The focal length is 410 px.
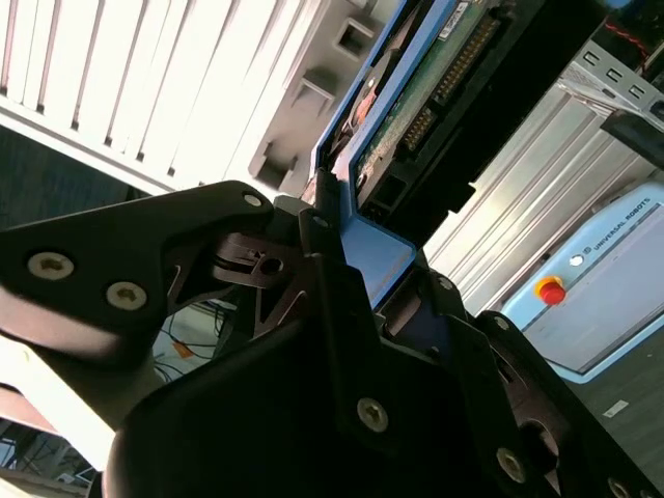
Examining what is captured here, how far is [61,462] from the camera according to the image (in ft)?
6.763

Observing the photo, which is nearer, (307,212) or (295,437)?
(295,437)

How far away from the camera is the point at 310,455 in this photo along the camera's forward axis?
6.3 cm

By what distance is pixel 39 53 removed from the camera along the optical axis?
0.442 metres

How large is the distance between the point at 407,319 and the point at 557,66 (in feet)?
0.271

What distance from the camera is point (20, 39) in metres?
0.436

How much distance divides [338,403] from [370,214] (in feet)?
0.260

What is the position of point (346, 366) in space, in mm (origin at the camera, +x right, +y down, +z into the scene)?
(3, 22, 74)

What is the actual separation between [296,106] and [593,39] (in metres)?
0.283

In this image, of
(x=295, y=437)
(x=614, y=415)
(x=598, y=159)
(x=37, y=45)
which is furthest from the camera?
(x=614, y=415)

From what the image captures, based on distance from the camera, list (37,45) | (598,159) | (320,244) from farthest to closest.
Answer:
(598,159)
(37,45)
(320,244)

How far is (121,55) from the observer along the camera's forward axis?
441mm

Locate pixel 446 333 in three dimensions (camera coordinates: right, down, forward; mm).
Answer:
(29, 22, 102)

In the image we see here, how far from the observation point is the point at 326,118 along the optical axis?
462 millimetres

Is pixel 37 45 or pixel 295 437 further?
pixel 37 45

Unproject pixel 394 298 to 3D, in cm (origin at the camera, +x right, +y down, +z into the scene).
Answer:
(2.2, 1.8, 14.1)

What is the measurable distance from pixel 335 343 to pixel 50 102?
0.541m

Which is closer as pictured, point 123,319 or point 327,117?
point 123,319

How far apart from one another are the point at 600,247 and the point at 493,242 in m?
0.124

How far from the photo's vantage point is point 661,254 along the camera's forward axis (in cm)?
52.0

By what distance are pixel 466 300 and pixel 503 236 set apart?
4.49 inches

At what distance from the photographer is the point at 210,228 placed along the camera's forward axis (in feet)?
0.318

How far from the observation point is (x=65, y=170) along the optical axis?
1.382 m
